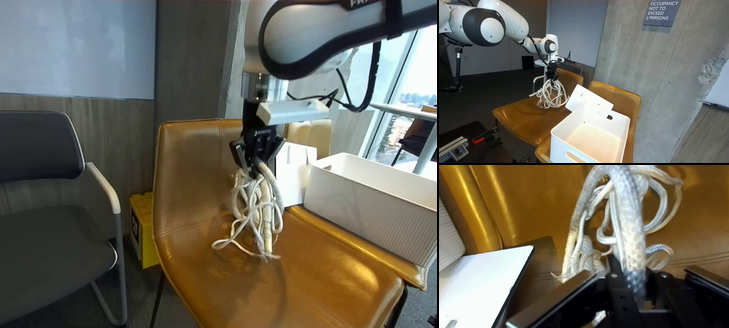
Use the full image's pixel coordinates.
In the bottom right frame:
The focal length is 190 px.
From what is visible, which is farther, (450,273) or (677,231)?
(450,273)

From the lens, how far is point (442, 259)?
34.1cm

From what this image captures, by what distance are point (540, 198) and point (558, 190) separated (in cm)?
3.4

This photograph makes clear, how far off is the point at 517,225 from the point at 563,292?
0.283 metres

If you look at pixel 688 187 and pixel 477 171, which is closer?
pixel 688 187

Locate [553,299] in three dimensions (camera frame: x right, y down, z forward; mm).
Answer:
(-16, 27, 101)

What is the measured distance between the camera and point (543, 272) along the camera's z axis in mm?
379

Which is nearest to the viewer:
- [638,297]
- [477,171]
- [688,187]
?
[638,297]

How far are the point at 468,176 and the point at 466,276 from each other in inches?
6.61

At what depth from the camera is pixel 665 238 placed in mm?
328

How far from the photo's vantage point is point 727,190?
288 mm

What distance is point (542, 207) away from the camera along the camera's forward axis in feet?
1.120

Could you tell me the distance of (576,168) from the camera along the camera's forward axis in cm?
31.1

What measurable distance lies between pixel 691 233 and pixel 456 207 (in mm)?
412

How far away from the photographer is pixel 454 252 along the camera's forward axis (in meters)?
0.366

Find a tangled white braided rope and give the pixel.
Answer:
(630, 223)

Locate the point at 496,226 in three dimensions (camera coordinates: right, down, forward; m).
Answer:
(-0.163, -0.037, 0.367)

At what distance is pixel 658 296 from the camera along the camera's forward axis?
11.7 centimetres
